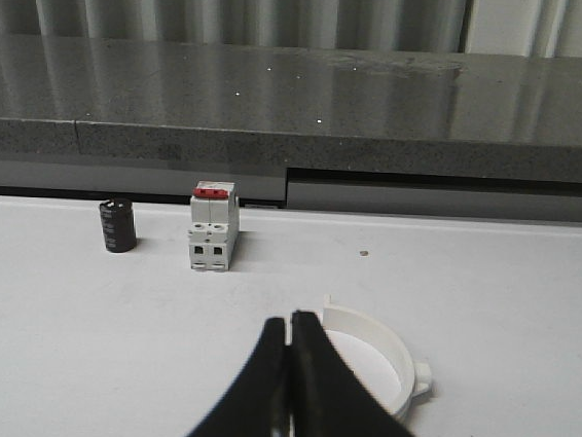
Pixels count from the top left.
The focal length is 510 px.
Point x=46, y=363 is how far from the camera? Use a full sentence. By my estimate, point x=46, y=363 is 14.4 inches from the camera.
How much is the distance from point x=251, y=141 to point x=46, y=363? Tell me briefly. Straight-line distance, point x=251, y=141 to point x=46, y=363: 11.5 inches.
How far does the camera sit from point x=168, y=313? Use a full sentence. The estimated depth of point x=168, y=313 from the camera is 16.6 inches.
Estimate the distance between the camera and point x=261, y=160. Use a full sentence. The distance between the lens and point x=261, y=160 is 22.0 inches.
